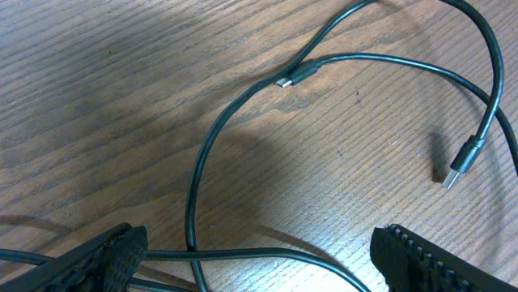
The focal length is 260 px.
Compute the distance between the fingertips and the small plug at (x=466, y=156). Answer in cm. Leave out the unit.
14.3
